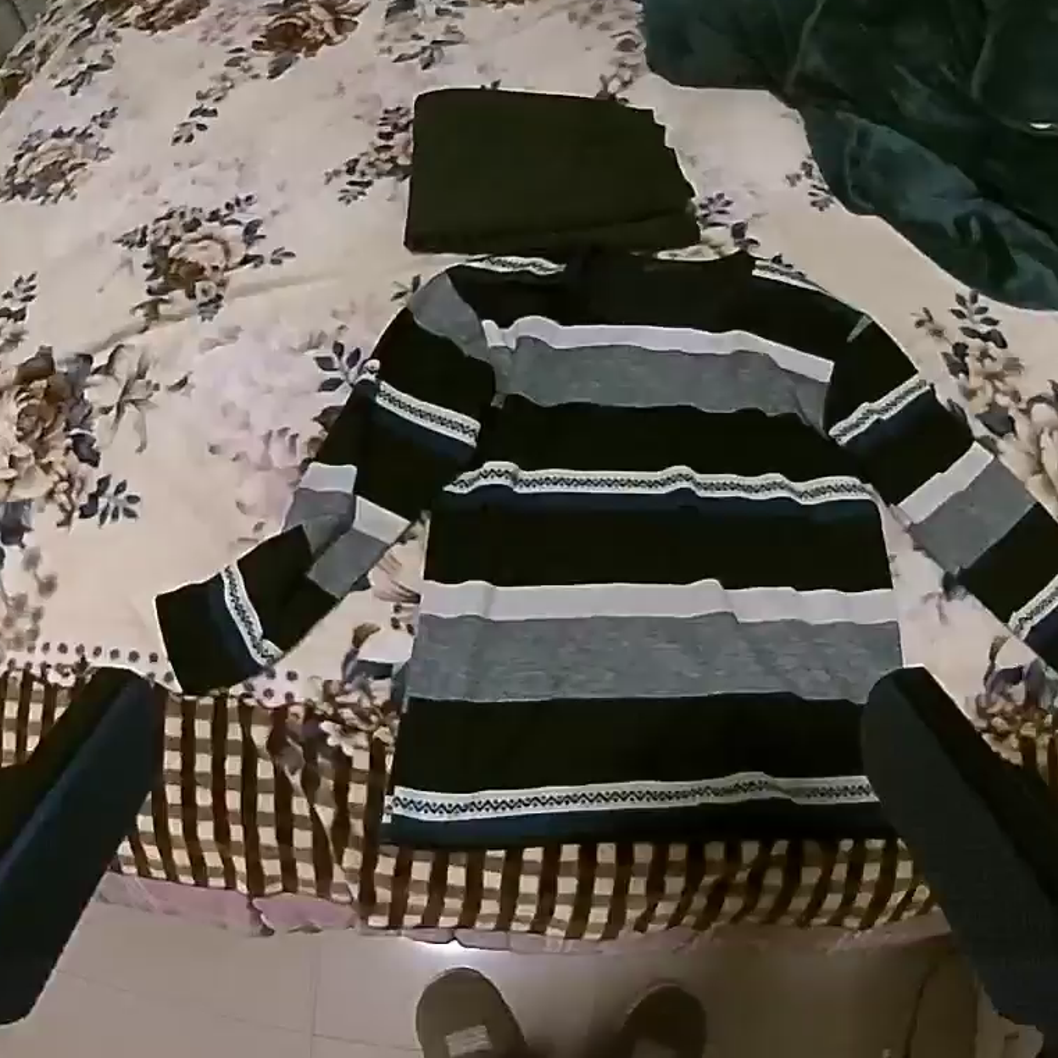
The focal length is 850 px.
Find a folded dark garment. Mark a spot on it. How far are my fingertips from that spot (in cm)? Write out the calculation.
Where the fingertips would meet: at (505, 639), depth ≈ 13.1 cm
Folded dark garment: at (545, 168), depth ≈ 90.5 cm
Ahead = object depth - fingertip depth = 90.5 - 13.1 = 77.4 cm
Right of the fingertips ≈ 4.3 cm
Down from the fingertips ≈ -30.9 cm
Total distance = √(ahead² + right² + down²) = √(77.4² + 4.3² + (-30.9)²) = 83.5 cm
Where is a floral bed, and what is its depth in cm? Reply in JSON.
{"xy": [114, 259], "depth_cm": 90.6}
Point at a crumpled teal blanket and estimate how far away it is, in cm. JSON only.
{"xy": [934, 36], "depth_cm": 83.8}
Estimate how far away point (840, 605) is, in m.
0.635
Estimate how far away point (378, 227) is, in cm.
90.8
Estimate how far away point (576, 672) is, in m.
0.627
